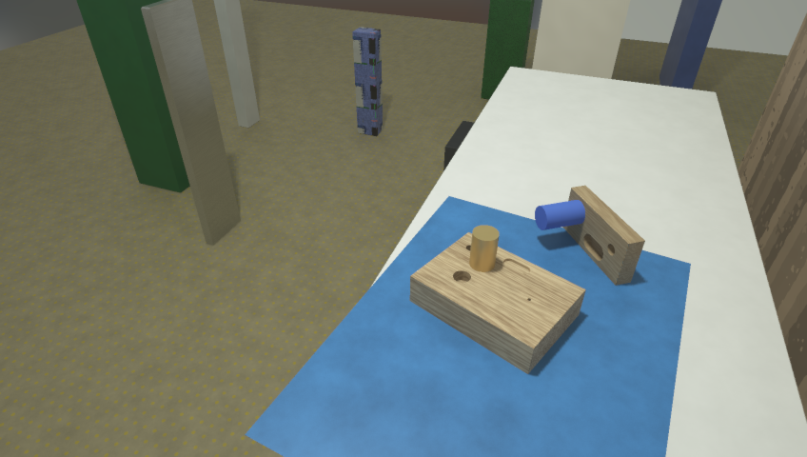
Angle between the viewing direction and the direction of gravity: 54°
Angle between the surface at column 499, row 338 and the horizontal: 90°
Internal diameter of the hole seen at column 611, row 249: 1.8 centimetres
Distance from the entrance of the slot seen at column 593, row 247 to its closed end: 1.3 centimetres
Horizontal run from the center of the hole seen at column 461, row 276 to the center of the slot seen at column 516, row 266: 8.4 centimetres
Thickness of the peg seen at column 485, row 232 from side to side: 3.7 centimetres
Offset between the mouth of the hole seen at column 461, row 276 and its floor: 1.8 centimetres
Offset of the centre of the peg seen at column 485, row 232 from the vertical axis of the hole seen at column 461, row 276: 4.2 centimetres
